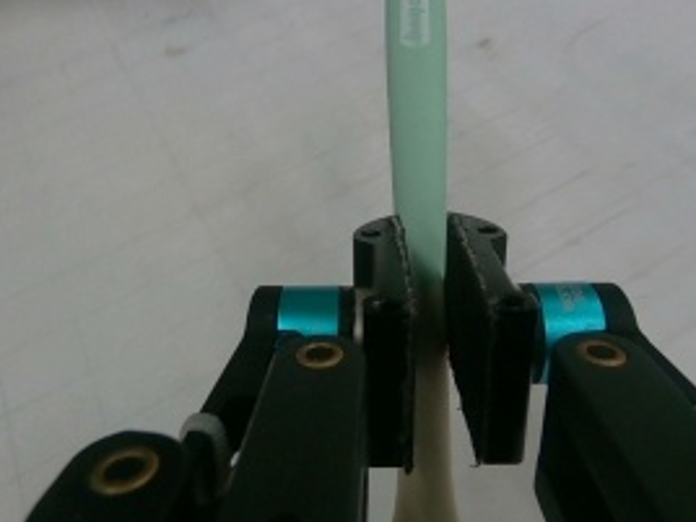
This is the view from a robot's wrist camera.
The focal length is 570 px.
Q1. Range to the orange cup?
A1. Not in frame

Q2. Point to the mint-green utensil handle, then give the depth in m.
A2. (416, 89), 0.098 meters

Q3. I'm trying to tell which is farther from the camera, the point at (286, 32) or the point at (211, 364).
A3. The point at (286, 32)

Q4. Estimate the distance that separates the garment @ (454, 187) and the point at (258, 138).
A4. Not in frame

